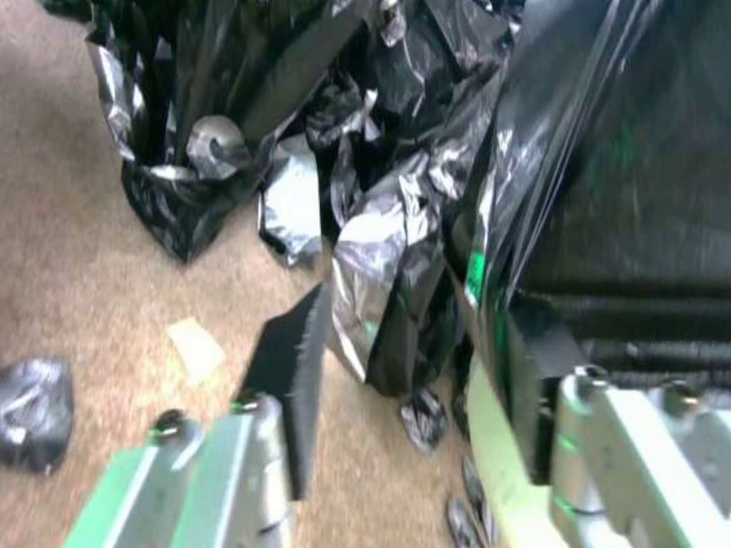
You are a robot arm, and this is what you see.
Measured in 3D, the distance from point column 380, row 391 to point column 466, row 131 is 24.9 cm.
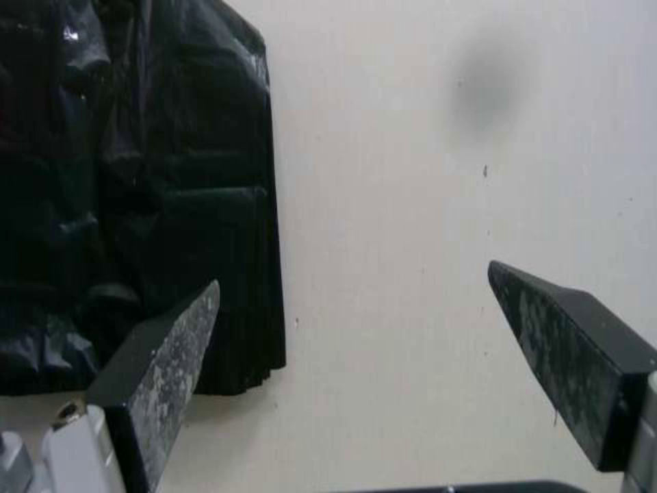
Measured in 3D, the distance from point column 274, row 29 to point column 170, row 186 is 18.6 cm.
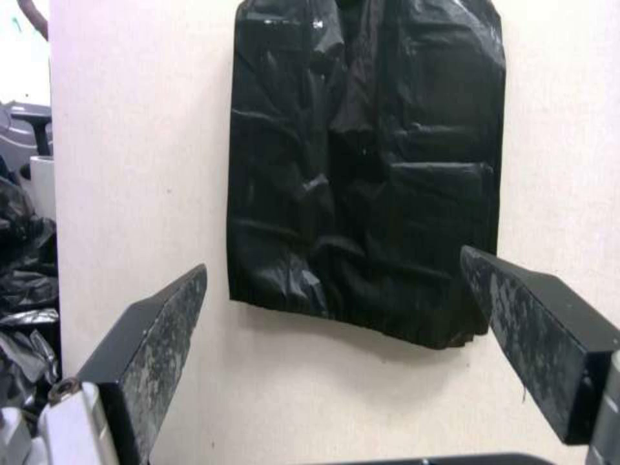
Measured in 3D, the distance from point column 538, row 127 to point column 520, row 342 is 35.4 cm.
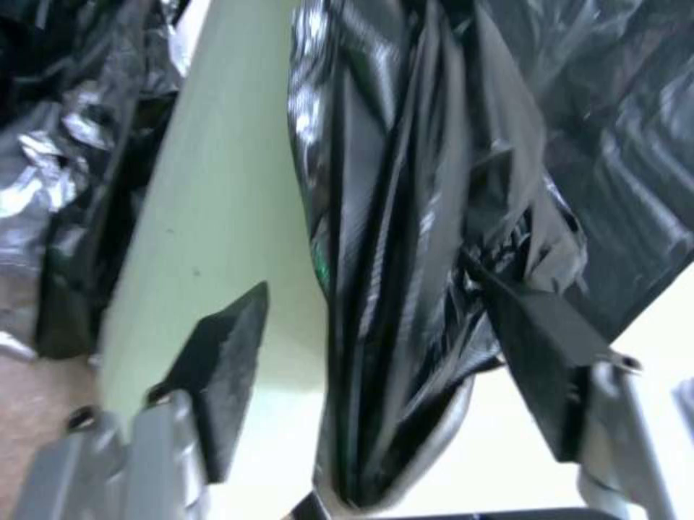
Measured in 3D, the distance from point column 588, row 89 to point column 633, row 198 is 9.9 cm.
